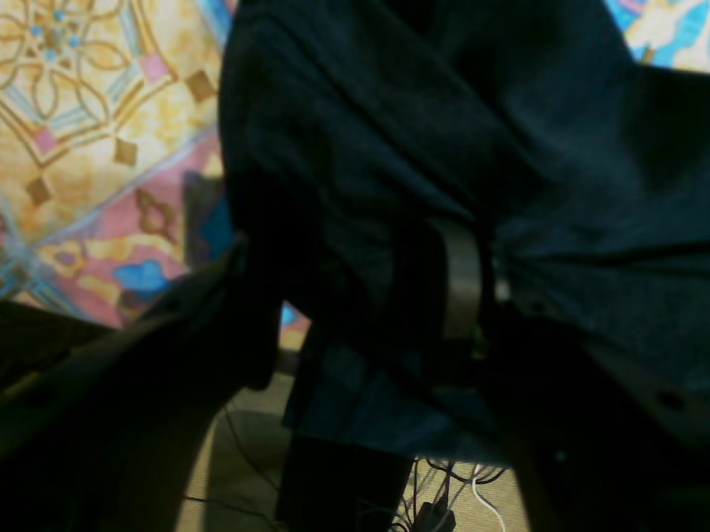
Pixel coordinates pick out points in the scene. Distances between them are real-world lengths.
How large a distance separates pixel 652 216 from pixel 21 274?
0.674 feet

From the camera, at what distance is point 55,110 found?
0.128 metres

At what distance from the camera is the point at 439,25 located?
0.111 meters

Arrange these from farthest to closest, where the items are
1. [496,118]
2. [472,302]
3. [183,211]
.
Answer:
[183,211], [496,118], [472,302]

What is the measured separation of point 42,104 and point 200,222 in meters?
0.060

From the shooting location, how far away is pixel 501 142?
110 mm

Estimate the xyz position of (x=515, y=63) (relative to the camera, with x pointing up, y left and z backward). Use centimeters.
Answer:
(5.7, -4.5, -11.2)

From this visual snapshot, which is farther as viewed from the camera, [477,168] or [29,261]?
[29,261]

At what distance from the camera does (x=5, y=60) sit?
125mm

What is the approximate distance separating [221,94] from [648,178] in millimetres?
127

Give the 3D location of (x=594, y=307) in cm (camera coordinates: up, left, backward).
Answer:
(-1.3, -7.3, -12.0)

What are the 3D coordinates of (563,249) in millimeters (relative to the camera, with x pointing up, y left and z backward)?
(5, -63, -119)

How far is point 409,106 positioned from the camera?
0.365 ft

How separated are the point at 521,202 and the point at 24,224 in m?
0.161

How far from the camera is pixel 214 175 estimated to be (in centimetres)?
12.9

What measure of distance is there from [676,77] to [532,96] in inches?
1.76

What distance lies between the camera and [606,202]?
0.369 feet

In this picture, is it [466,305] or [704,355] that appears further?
[704,355]

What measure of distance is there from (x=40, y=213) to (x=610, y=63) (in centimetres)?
18.5

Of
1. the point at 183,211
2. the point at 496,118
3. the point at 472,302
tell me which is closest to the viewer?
the point at 472,302

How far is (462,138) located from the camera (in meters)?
0.111

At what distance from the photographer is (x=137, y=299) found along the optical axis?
0.140 meters

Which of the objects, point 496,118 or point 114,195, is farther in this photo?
point 114,195
